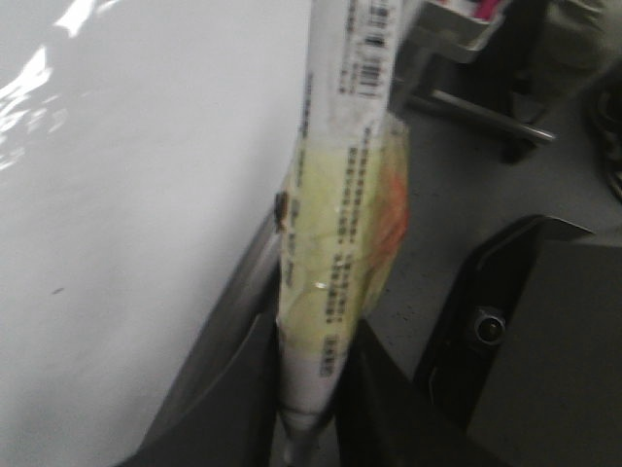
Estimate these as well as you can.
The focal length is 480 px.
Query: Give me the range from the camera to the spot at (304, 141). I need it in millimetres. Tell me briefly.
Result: 87 millimetres from the camera.
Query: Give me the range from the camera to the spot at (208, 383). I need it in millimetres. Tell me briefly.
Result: 224 millimetres from the camera.
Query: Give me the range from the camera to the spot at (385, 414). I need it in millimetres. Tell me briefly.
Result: 74 millimetres from the camera.
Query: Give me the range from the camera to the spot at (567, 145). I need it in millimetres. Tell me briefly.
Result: 1089 millimetres from the camera.
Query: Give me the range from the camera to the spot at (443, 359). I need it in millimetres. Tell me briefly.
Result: 973 millimetres from the camera.
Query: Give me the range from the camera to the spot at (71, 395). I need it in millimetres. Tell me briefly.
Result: 199 millimetres from the camera.
